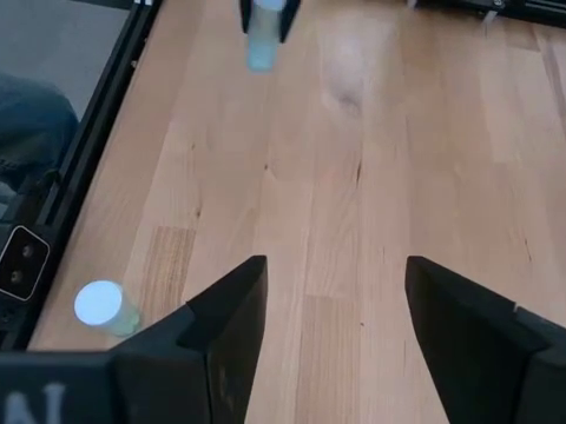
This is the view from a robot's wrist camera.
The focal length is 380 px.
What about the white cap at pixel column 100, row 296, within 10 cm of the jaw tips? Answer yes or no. no
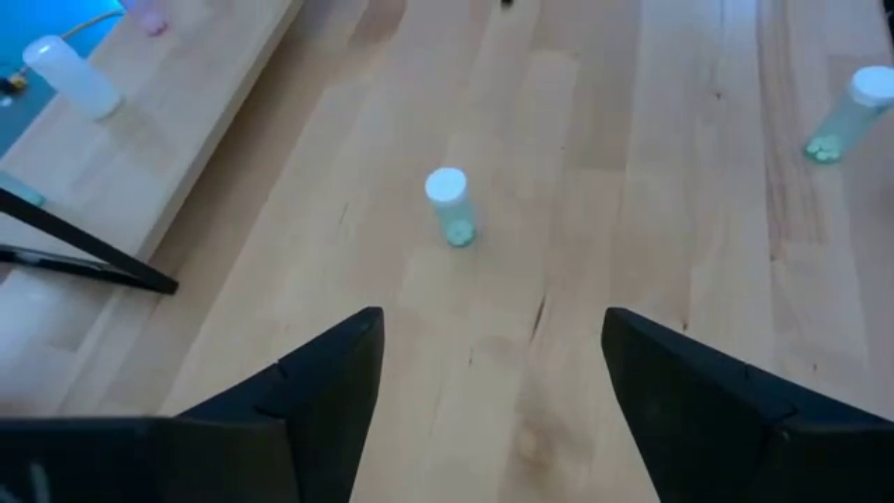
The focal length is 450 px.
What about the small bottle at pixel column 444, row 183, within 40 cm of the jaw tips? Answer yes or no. yes
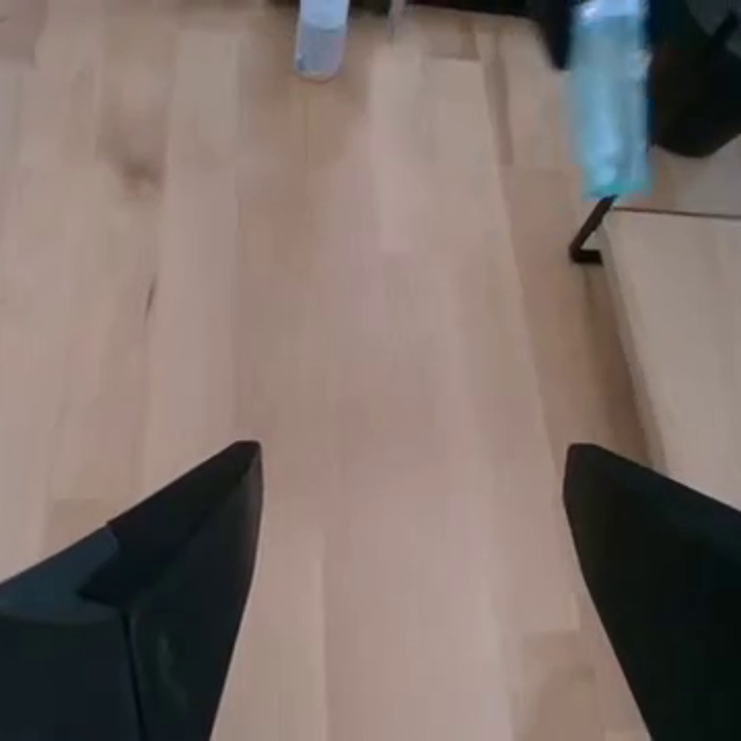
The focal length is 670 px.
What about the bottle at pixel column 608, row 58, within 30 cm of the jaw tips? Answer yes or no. yes
